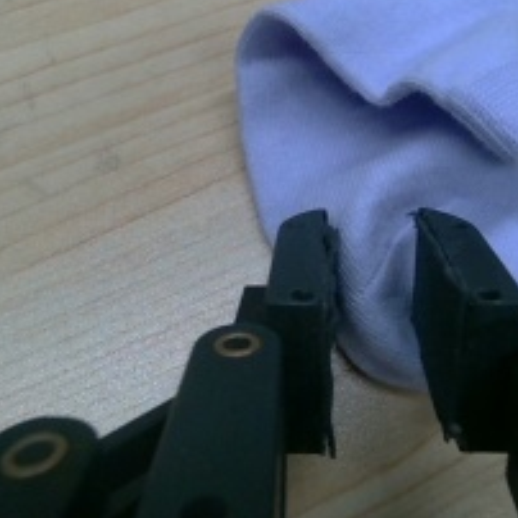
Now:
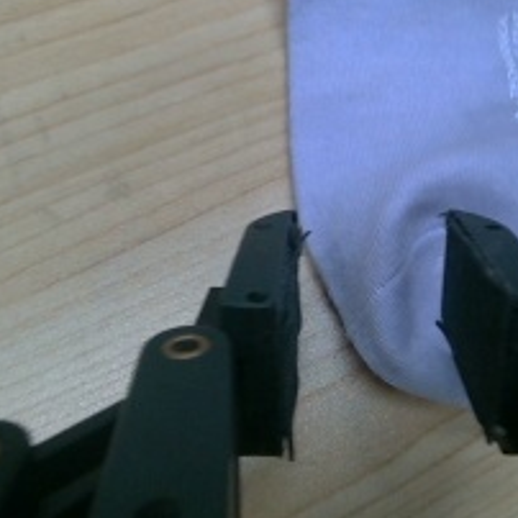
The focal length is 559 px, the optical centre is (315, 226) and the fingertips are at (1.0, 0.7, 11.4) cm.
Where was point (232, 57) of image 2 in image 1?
[233, 22]
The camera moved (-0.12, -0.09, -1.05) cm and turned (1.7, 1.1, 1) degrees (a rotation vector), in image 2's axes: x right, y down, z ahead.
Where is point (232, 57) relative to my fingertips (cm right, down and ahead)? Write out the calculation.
In image 1: (233, 22)
Lens distortion: small, but the point shifts too little to triangulate reliably
Estimated depth ≈ 15.0 cm
Right of the camera = (x - centre x) * depth / focal length = (232 - 315) * 15.0 / 559 = -2.2 cm
Down from the camera = (y - centre y) * depth / focal length = (57 - 226) * 15.0 / 559 = -4.5 cm
From the fingertips = (right, down, depth) - fingertips = (-2.2, -4.5, 15.0) - (1.0, 0.7, 11.4) = (-3.2, -5.2, 3.6) cm
Between the fingers? no
